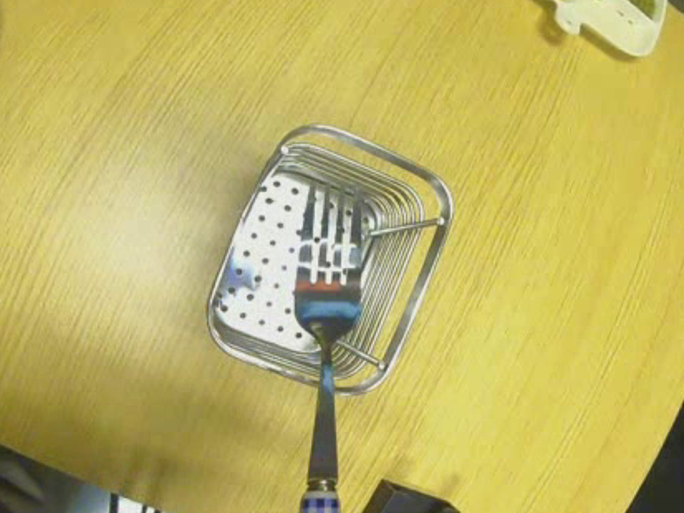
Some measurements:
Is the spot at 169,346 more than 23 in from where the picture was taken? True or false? false
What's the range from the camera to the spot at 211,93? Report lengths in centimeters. about 28.2 cm
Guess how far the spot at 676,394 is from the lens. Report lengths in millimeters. about 346 mm
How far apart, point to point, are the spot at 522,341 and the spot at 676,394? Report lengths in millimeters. about 166 mm
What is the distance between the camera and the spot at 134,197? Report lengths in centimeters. about 26.7 cm
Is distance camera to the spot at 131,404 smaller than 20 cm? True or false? false
